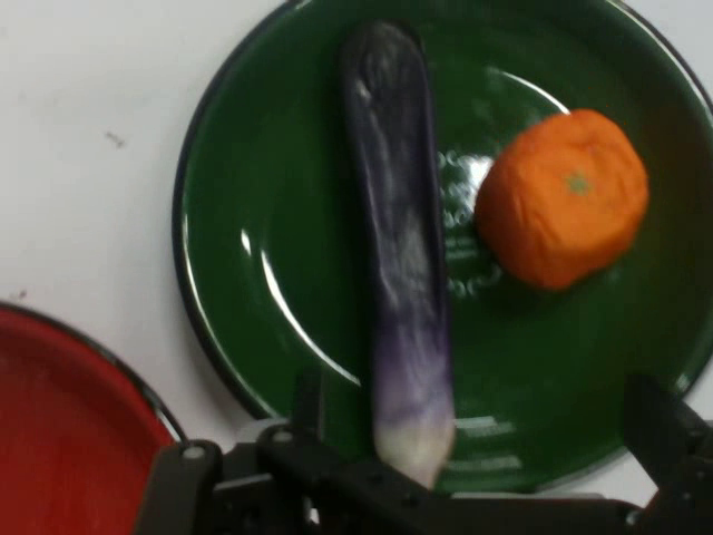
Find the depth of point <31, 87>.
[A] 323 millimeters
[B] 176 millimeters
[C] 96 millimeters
A

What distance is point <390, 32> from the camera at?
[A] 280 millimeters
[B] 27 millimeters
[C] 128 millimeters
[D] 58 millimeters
A

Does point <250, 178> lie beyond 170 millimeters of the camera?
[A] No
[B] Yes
B

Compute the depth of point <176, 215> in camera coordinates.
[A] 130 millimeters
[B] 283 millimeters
B

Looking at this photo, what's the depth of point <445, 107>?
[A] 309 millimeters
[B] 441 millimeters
A

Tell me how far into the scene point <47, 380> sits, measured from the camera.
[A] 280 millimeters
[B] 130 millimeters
A

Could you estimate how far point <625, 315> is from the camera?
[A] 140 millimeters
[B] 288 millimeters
B

